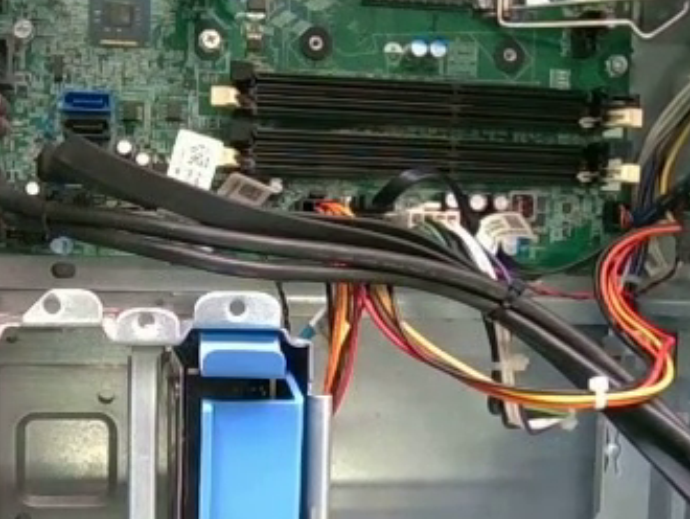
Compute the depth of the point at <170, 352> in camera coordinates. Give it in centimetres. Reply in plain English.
Roughly 16.7 cm from the viewpoint.

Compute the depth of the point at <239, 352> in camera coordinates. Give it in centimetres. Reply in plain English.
Roughly 15.9 cm from the viewpoint.

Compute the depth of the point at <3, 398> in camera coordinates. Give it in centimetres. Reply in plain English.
Roughly 29.6 cm from the viewpoint.

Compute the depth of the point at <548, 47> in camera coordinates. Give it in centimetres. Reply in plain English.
Roughly 33.7 cm from the viewpoint.

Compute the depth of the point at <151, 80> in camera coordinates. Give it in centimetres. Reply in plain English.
Roughly 29.9 cm from the viewpoint.

